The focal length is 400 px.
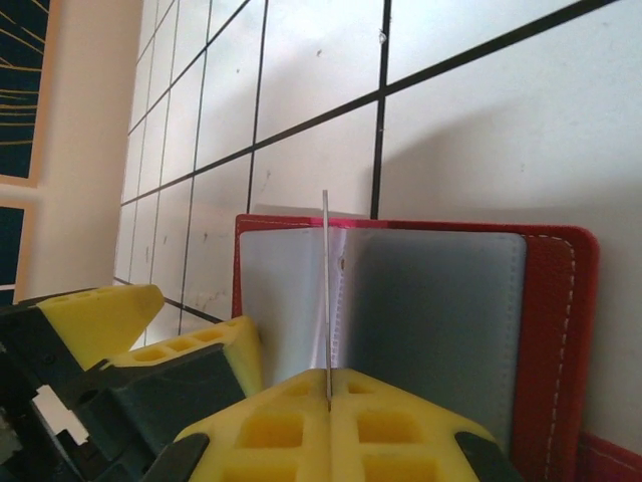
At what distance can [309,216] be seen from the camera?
0.549 ft

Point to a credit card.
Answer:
(326, 281)

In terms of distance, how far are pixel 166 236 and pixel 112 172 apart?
1.045ft

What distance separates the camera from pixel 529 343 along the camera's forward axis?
0.086m

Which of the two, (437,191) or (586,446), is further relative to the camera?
(437,191)

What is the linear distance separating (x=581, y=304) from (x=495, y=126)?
49 millimetres

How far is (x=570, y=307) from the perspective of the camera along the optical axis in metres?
0.081

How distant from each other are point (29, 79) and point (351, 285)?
63.5cm

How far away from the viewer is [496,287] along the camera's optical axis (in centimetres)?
9.1

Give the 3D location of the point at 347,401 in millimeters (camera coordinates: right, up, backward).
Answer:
(5, -29, -73)

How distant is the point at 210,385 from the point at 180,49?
0.342 metres

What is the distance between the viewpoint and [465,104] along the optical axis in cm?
11.0

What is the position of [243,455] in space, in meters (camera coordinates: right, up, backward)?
(-0.011, -0.031, -0.058)

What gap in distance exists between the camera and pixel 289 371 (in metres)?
0.151

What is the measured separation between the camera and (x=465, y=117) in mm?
110

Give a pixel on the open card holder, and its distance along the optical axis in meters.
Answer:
(560, 302), 0.082 meters

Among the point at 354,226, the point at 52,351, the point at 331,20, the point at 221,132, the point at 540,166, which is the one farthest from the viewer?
the point at 221,132

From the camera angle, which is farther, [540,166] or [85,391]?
[85,391]

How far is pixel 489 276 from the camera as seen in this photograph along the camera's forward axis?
9.3 centimetres
